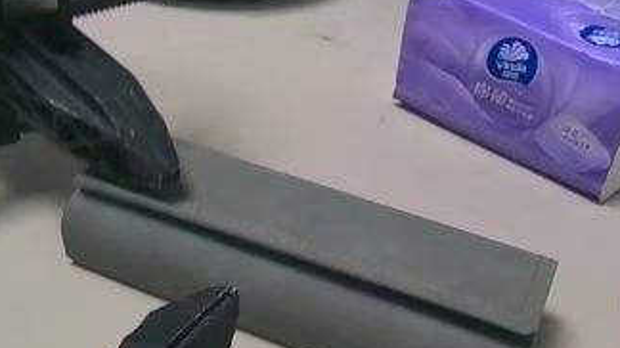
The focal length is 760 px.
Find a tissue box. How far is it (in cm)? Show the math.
Position in the image: (580, 96)
Edges: (524, 164), (570, 0)
Apparent span = √((570 - 524)² + (164 - 0)²) = 170 px
Physical span ≈ 7.7 cm
Distance = focal length · physical span / apparent span = 760 · 7.7 / 170 = 34.4 cm
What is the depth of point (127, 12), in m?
0.444
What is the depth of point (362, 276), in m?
0.225
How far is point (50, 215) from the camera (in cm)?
27.2
